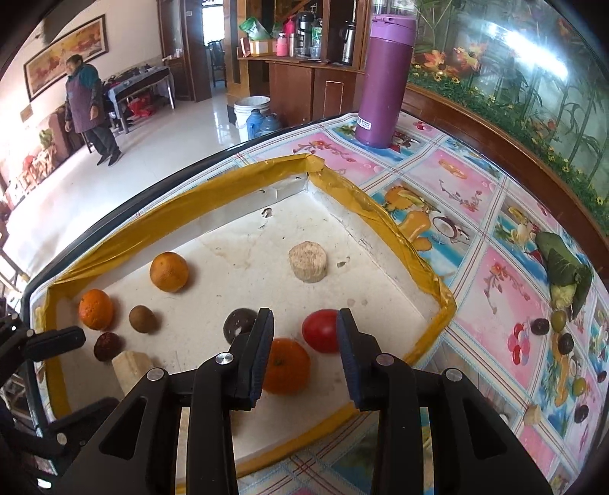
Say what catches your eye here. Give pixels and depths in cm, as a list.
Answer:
- yellow-edged tray (385,225): 17.1 cm
- purple flask (383,80): 24.2 cm
- red tomato (322,330): 13.7 cm

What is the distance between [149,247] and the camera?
0.576 ft

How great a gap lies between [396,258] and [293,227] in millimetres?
95

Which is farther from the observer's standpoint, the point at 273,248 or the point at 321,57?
the point at 321,57

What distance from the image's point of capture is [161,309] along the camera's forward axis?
6.36 inches

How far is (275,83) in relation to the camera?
1266mm

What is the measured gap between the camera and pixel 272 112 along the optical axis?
4.838 feet

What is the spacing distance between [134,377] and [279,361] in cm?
9.5

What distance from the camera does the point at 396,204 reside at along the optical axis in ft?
0.806

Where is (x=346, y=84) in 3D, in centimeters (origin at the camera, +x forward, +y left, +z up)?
(105.8, -24.7, 96.2)

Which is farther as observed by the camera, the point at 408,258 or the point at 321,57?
the point at 321,57

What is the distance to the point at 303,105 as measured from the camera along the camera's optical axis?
1.232m

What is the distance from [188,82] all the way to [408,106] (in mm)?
3352

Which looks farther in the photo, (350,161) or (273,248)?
(350,161)

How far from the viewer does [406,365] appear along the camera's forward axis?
7.5 cm

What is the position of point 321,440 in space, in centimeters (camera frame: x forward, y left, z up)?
(11.5, -1.2, -12.0)

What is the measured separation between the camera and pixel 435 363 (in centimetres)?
14.3

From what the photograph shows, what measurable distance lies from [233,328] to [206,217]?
10.6cm
